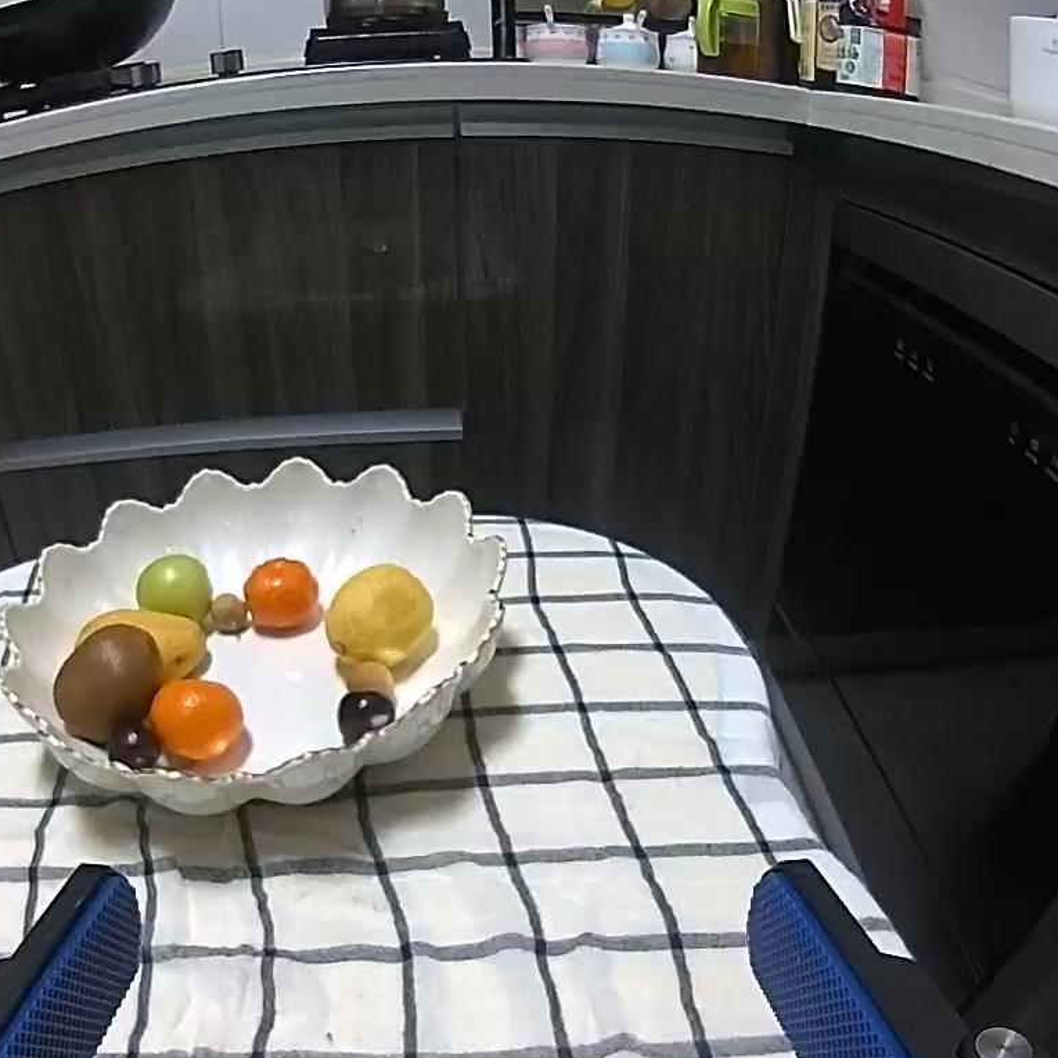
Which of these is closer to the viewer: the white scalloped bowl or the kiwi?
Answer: Looks like the kiwi.
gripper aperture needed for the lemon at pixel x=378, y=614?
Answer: Maybe 2.3 inches.
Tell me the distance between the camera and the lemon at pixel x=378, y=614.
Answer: 17.9 inches or so.
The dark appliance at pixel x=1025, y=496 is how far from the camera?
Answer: 20.4 inches.
